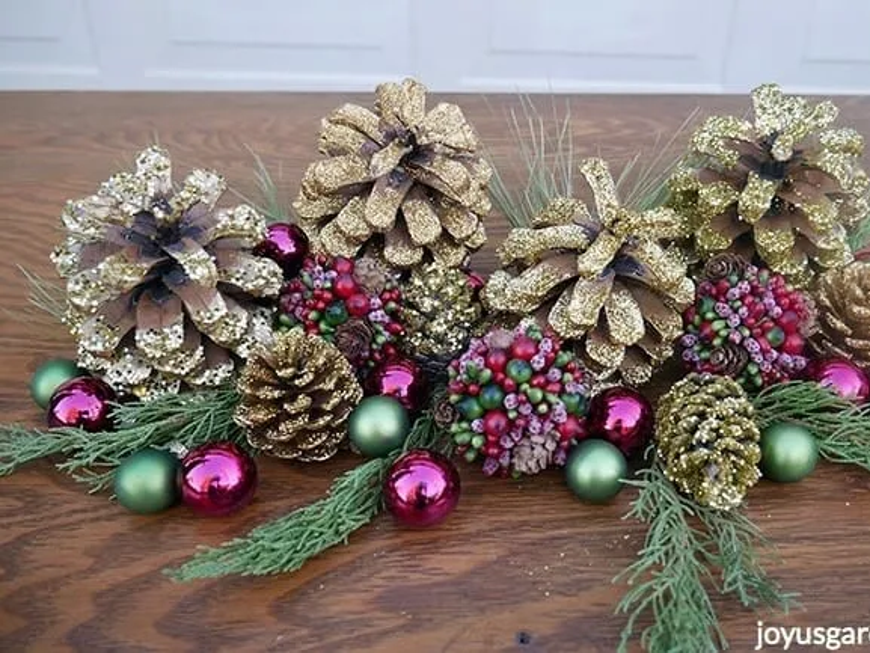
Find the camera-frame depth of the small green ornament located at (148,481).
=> 57.8 centimetres
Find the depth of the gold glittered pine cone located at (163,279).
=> 59.7 centimetres
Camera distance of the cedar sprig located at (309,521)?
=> 57.2 centimetres
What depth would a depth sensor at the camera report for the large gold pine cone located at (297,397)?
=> 58.3 centimetres
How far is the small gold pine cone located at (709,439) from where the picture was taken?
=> 57.0 centimetres
